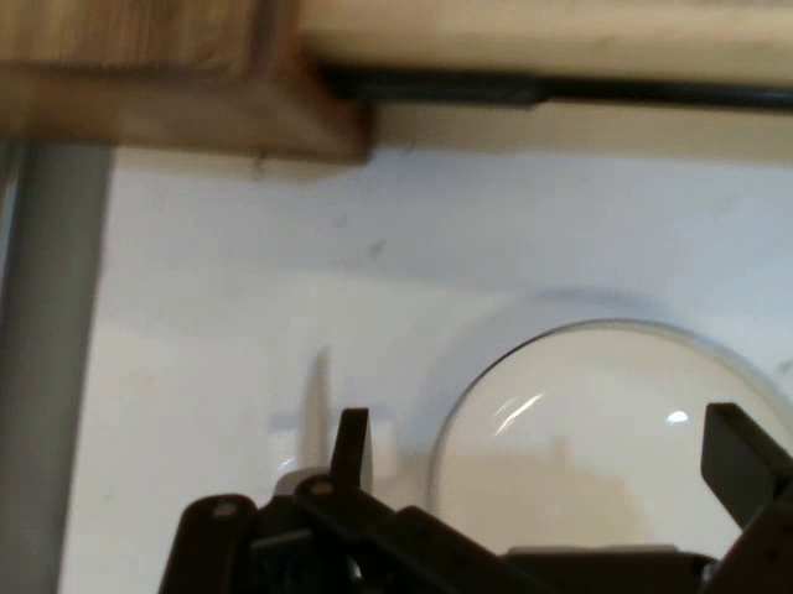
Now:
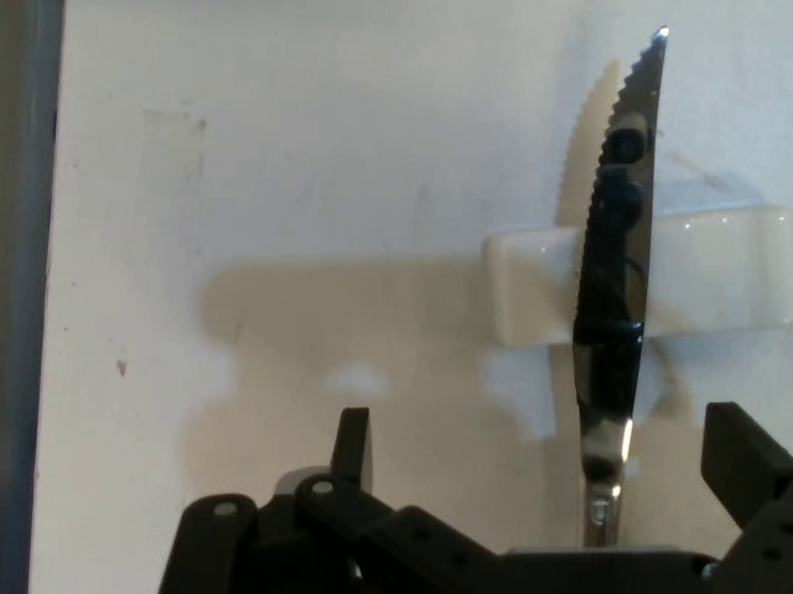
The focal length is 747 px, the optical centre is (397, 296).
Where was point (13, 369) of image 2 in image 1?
[37, 514]
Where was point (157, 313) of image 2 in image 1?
[106, 485]
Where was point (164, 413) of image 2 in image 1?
[105, 538]
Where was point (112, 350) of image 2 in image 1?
[84, 504]
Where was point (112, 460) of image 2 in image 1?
[79, 564]
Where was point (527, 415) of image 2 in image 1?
hidden
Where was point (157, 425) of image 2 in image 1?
[102, 544]
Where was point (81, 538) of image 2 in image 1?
out of view
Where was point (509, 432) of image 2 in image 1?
hidden
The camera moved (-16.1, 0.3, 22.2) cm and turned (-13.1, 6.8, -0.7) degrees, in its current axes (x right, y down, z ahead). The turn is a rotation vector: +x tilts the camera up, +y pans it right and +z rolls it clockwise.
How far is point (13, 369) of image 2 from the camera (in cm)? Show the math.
In image 1: (37, 514)
Lens distortion: small
Corrected for the turn = (37, 514) rotated by (13.1, -6.8, 0.7) degrees = (-64, 340)
Parallax in x = -64 - 13 = -77 px
Pixels from centre = -64 - 397 = -461 px
Depth = (focal length * move right - pixels from centre * move ahead) / parallax = (747 * (-16.1) - (-461) * 22.2) / (-77) = (-12026.7 - (-10234.2)) / (-77) = -1792.5 / (-77) = 23.3 cm
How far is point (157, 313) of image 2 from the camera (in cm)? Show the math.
In image 1: (106, 485)
Lens distortion: small
Corrected for the turn = (106, 485) rotated by (13.1, -6.8, 0.7) degrees = (8, 311)
Parallax in x = 8 - 157 = -149 px
Pixels from centre = 8 - 397 = -389 px
Depth = (focal length * move right - pixels from centre * move ahead) / parallax = (747 * (-16.1) - (-389) * 22.2) / (-149) = (-12026.7 - (-8635.8)) / (-149) = -3390.9 / (-149) = 22.8 cm
